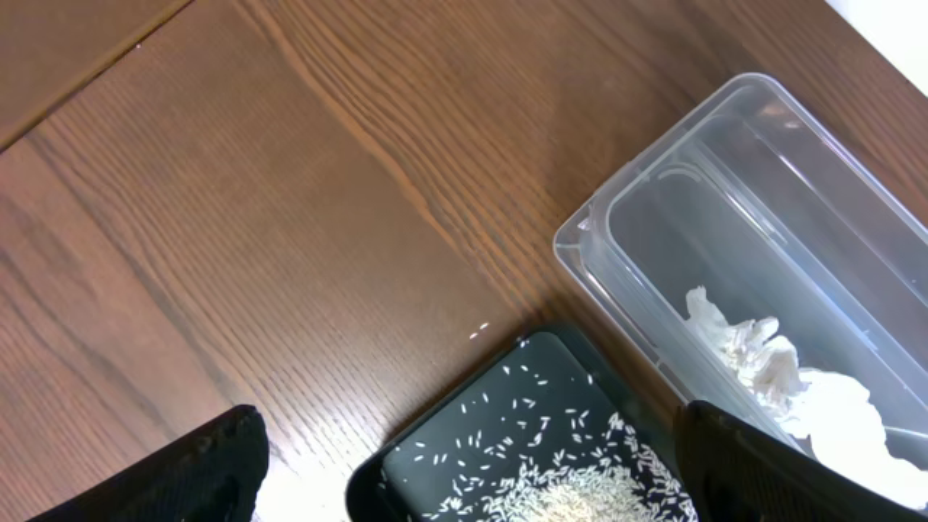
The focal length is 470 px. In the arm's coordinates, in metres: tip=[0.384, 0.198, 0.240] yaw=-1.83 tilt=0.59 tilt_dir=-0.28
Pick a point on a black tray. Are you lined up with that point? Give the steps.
Black tray: pixel (553, 382)
Where the gripper would land: (457, 352)
Gap right in the image ≈ 0.068 m
Gap up in the image ≈ -0.019 m
Image right, in the arm's axes = (cos(yaw), sin(yaw)) = (cos(-1.83), sin(-1.83)) = (-0.256, -0.967)
Image up, in the arm's axes = (-sin(yaw), cos(yaw)) = (0.967, -0.256)
Move = gap right × image right + gap up × image up = 0.068 × (-0.256, -0.967) + (-0.019) × (0.967, -0.256) = (-0.036, -0.061) m
New position = tip + move = (0.384, 0.198) + (-0.036, -0.061) = (0.348, 0.137) m
Distance to move = √((-0.036)² + (-0.061)²) = 0.071 m
Lined up (within 0.02 m)? 0.071 ≥ 0.02, so no
